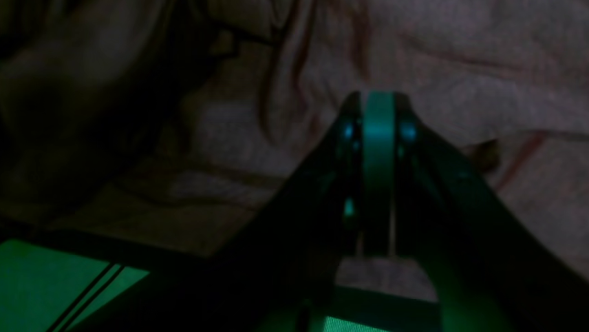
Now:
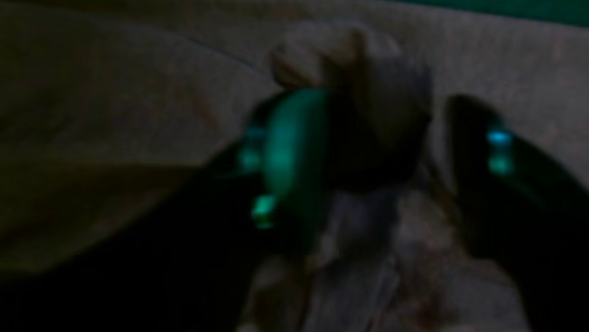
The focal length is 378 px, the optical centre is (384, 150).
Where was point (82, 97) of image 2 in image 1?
out of view
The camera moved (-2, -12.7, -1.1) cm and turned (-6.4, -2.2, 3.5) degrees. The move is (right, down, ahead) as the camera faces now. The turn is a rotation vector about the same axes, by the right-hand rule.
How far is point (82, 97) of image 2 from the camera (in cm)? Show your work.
In image 1: out of view, so can't triangulate
Depth ~ 12.4 cm
